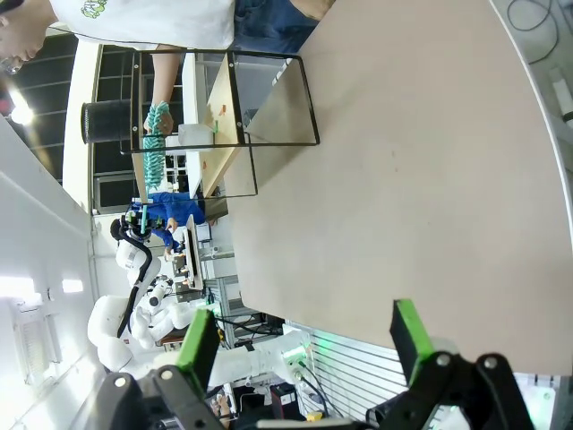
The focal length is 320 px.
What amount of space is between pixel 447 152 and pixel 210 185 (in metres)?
0.596

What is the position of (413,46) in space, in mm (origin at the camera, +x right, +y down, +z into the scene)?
(164, -228, 353)

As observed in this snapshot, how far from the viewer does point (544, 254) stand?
236mm

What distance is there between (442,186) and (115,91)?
612.0 centimetres

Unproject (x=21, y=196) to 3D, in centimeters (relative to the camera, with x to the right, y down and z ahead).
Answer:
(-269.2, -25.2, 246.2)

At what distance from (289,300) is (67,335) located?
3691 mm

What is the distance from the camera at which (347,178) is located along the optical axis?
0.533m

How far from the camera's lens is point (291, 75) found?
2.228 ft

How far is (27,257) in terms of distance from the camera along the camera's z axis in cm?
244.4

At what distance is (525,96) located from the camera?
232 millimetres

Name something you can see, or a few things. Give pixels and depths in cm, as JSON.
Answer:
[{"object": "shelf", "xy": [226, 116], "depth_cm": 59.0}]

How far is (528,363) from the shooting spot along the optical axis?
24.7 centimetres

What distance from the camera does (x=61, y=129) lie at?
430.5 centimetres

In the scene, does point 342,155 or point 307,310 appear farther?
point 307,310

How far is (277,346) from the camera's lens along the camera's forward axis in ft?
3.487

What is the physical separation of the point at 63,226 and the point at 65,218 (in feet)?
0.721

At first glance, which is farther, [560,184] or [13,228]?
[13,228]

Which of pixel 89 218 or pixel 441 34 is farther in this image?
pixel 89 218
